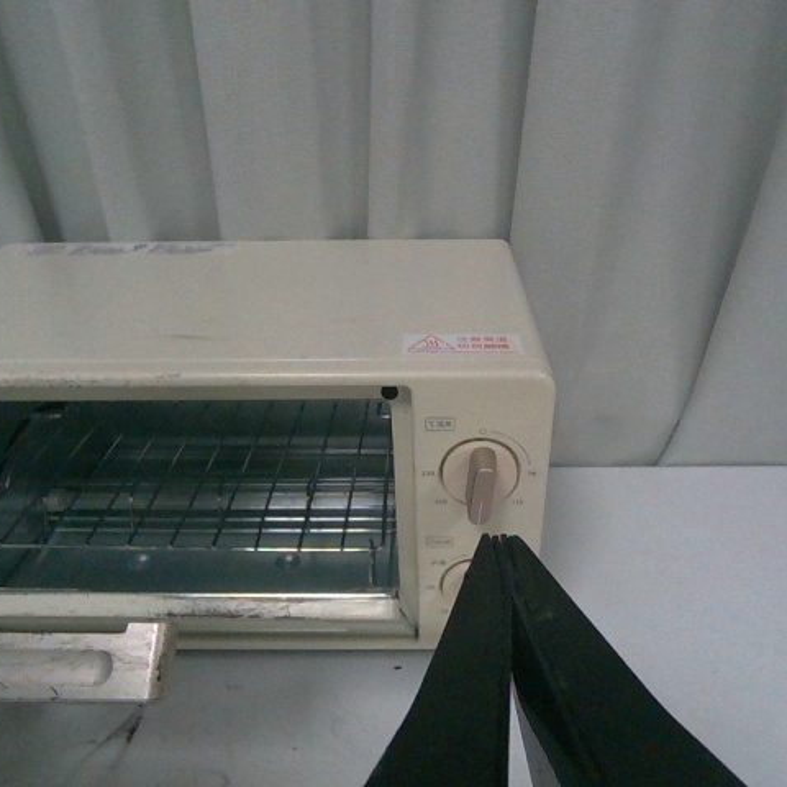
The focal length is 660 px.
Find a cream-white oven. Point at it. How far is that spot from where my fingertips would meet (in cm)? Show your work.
Where the fingertips would meet: pixel (473, 548), depth ≈ 10.0 cm
Cream-white oven: pixel (102, 459), depth ≈ 49.0 cm
Forward = object depth - fingertip depth = 49.0 - 10.0 = 39.0 cm
Right of the fingertips ≈ -25.0 cm
Down from the fingertips ≈ 2.2 cm
Straight-line distance = sqrt(forward^2 + right^2 + down^2) = sqrt(39.0^2 + (-25.0)^2 + 2.2^2) = 46.4 cm
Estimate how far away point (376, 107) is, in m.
0.399
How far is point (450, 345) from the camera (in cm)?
30.4
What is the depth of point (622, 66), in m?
0.385
